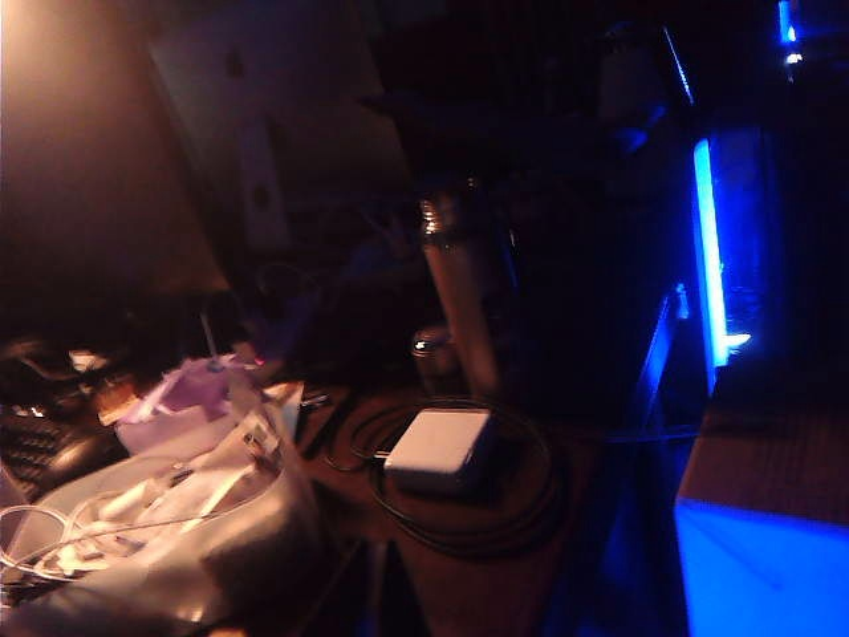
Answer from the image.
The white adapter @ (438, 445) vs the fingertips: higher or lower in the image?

Higher.

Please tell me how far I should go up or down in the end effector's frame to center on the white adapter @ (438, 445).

28.8cm down.

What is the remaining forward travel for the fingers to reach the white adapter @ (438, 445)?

~32.7cm.

